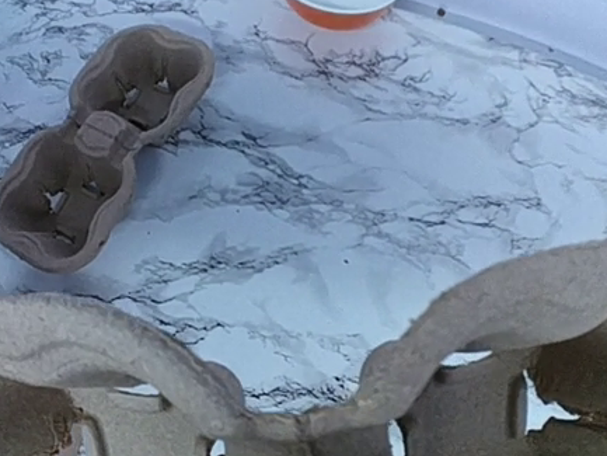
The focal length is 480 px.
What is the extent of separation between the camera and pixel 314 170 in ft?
1.250

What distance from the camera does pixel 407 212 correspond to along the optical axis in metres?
0.374

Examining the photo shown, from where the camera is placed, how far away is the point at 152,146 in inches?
14.98

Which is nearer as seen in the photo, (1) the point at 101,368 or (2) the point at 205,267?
(1) the point at 101,368

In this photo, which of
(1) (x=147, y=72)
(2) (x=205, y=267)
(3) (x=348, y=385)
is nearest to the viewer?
(3) (x=348, y=385)

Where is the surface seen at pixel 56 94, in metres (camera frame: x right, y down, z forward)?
(-0.227, -0.123, 0.395)

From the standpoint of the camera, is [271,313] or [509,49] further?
[509,49]

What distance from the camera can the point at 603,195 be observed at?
39.3 centimetres

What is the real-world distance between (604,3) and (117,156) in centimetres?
47.8

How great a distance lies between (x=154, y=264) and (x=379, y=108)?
226mm

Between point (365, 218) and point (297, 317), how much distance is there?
0.093 metres

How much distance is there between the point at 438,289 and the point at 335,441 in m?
0.300

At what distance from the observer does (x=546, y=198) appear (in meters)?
0.387

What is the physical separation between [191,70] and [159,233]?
132 millimetres

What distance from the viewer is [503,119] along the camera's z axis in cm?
41.2

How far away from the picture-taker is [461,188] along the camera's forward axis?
0.384m

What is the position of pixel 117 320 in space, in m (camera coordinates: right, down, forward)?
(-0.029, 0.014, 0.069)

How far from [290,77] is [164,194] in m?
0.150

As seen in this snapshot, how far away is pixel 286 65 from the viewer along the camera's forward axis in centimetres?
41.6

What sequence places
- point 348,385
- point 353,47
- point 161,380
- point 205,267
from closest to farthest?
point 161,380 → point 348,385 → point 205,267 → point 353,47

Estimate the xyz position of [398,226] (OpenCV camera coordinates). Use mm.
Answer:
(74, -1, 369)

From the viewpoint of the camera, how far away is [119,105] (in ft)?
1.259

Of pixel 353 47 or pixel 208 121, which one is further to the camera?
pixel 353 47
